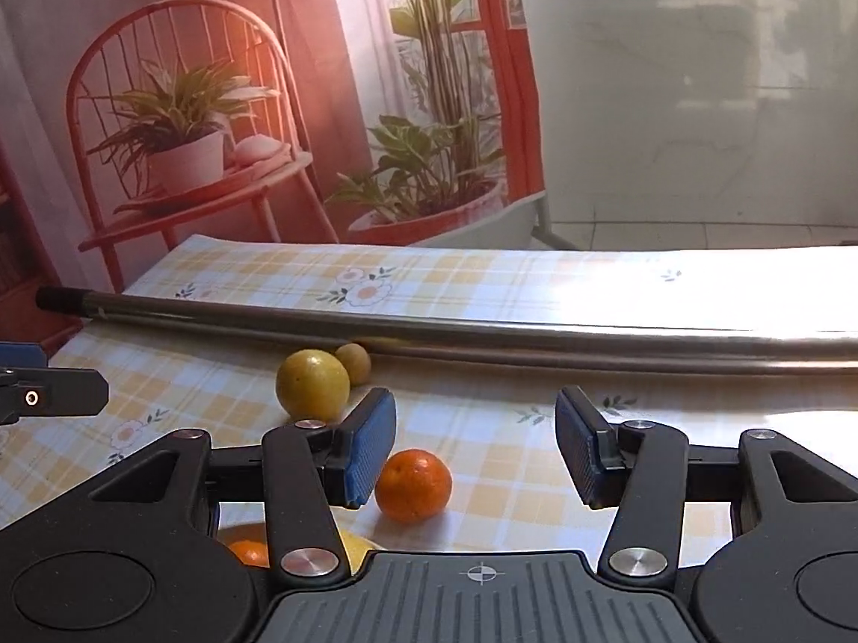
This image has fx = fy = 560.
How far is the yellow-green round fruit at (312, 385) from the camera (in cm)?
34.1
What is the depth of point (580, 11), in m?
1.20
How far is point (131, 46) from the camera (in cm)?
73.2
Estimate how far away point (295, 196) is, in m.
0.98
